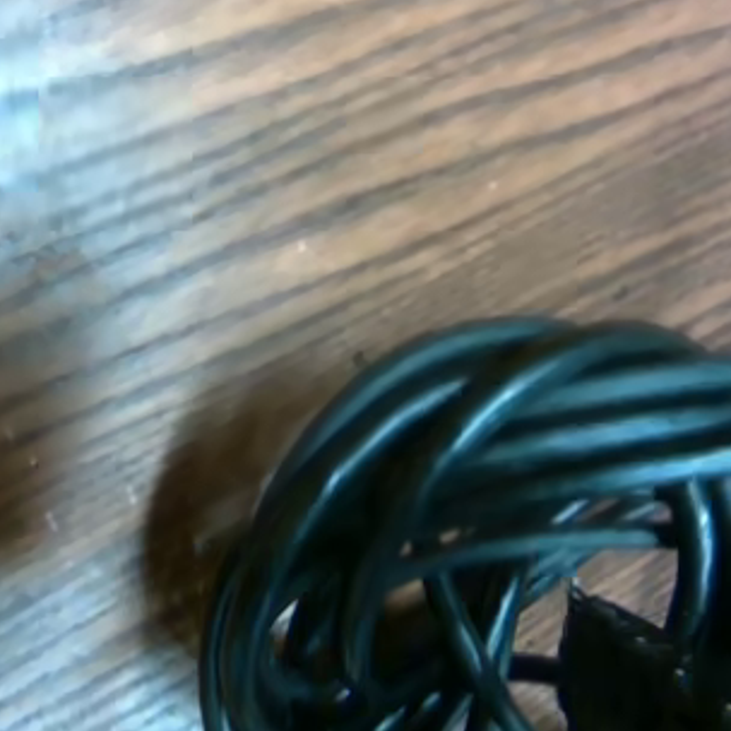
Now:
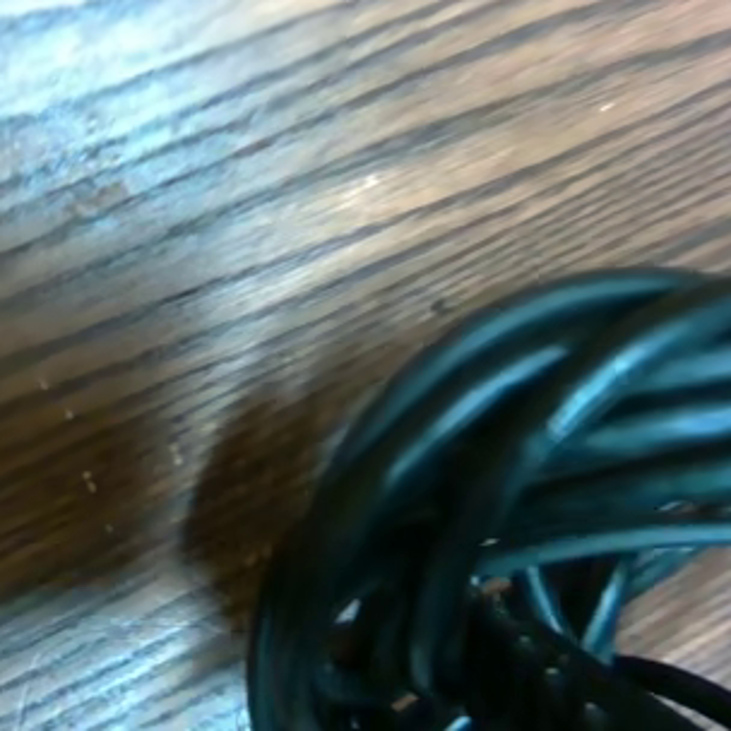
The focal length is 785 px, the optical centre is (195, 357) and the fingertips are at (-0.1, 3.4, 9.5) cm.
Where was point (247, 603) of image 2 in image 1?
[196, 624]
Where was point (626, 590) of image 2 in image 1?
[521, 596]
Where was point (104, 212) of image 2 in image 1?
[64, 276]
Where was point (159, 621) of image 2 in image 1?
[115, 648]
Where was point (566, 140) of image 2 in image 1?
[462, 212]
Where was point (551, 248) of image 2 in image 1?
[453, 305]
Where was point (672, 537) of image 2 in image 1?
[553, 541]
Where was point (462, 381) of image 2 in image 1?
[380, 411]
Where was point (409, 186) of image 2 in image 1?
[333, 251]
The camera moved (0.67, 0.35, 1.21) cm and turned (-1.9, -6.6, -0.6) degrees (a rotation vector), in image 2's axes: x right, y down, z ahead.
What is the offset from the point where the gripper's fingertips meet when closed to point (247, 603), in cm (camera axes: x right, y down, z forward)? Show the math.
Same point in image 1: (196, 624)
Lens distortion: small
Corrected for the turn = (196, 624) rotated by (1.9, 6.6, 0.6) degrees = (284, 597)
Shift in x = 284 - 247 = 37 px
Pixels from centre = 284 - 195 = 89 px
Depth = (focal length * move right - pixels from centre * move ahead) / shift = (785 * 0.67 - 89 * 1.21) / 37 = (525.95 - 107.69) / 37 = 418.26 / 37 = 11.3 cm
Right of the camera = (x - centre x) * depth / focal length = (247 - 195) * 11.3 / 785 = 0.7 cm
Down from the camera = (y - centre y) * depth / focal length = (603 - 357) * 11.3 / 785 = 3.5 cm
From the fingertips = (right, down, depth) - fingertips = (0.7, 3.5, 11.3) - (-0.1, 3.4, 9.5) = (0.8, 0.1, 1.8) cm
Between the fingers? no
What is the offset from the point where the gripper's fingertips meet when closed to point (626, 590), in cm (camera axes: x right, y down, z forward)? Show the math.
Same point in image 1: (521, 596)
Lens distortion: small
Corrected for the turn = (521, 596) rotated by (1.9, 6.6, 0.6) degrees = (626, 585)
Shift in y = 585 - 590 = -5 px, too small to triangulate
Depth ~ 11.4 cm
Right of the camera = (x - centre x) * depth / focal length = (626 - 195) * 11.4 / 785 = 6.3 cm
Down from the camera = (y - centre y) * depth / focal length = (590 - 357) * 11.4 / 785 = 3.4 cm
From the fingertips = (right, down, depth) - fingertips = (6.3, 3.4, 11.4) - (-0.1, 3.4, 9.5) = (6.4, 0.0, 1.9) cm
Between the fingers? no
